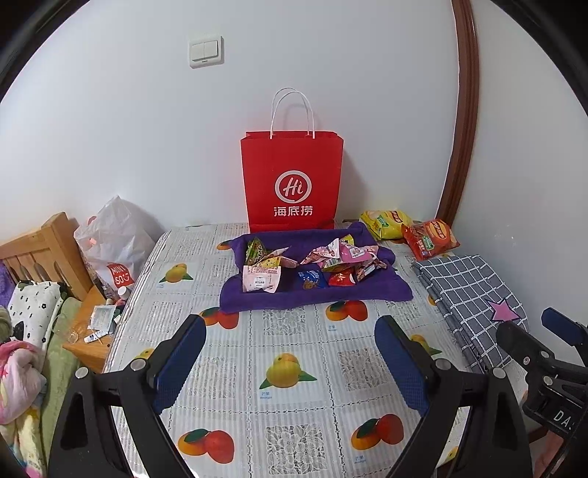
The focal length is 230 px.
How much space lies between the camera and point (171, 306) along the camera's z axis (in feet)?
1.362

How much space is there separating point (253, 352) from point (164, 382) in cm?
30.7

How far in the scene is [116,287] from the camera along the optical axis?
57.5 cm

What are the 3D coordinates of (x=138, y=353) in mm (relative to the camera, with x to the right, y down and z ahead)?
(-279, 179, 318)

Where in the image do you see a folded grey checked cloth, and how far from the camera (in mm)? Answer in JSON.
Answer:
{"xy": [470, 294], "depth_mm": 404}

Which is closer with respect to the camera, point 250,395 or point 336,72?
point 250,395

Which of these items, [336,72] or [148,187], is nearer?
[336,72]

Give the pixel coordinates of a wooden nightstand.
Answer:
(92,356)

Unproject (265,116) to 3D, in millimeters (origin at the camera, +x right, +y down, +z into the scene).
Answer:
(-66, -359, 503)

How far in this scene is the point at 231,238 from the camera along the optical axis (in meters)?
0.612

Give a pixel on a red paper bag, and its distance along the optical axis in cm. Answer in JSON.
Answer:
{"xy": [292, 177], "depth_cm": 49.2}

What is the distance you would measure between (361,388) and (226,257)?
0.418 meters

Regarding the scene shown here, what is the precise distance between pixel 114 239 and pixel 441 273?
0.869 metres

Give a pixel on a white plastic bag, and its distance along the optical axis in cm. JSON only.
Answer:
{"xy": [114, 239], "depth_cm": 49.8}

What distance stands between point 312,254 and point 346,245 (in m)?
0.080

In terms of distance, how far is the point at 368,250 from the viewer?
0.483 m

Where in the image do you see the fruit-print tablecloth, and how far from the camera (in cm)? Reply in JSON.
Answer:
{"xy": [290, 371], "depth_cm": 32.1}

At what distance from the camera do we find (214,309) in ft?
1.362

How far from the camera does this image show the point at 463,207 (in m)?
0.623

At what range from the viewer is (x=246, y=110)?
48.6 centimetres

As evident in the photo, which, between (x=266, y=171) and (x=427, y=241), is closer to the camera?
(x=266, y=171)

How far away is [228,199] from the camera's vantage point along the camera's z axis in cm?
63.4

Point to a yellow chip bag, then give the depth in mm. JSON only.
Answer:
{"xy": [386, 223], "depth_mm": 596}
